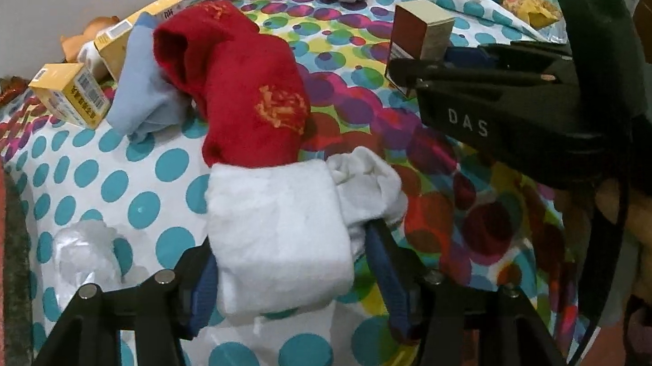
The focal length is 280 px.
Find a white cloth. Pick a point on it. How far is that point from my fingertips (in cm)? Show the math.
Where the fingertips would meet: at (298, 219), depth ≈ 13.1 cm
White cloth: at (277, 232), depth ≈ 9.1 cm
Forward = object depth - fingertip depth = 9.1 - 13.1 = -4.0 cm
Right of the fingertips ≈ -0.7 cm
Down from the fingertips ≈ -0.6 cm
Distance = sqrt(forward^2 + right^2 + down^2) = sqrt((-4.0)^2 + (-0.7)^2 + (-0.6)^2) = 4.1 cm
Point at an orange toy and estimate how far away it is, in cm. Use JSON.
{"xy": [73, 44], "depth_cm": 21.4}
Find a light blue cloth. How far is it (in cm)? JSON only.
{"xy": [146, 103], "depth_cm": 15.0}
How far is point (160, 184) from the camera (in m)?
0.16
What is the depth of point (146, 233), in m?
0.14
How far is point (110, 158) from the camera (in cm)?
17.0
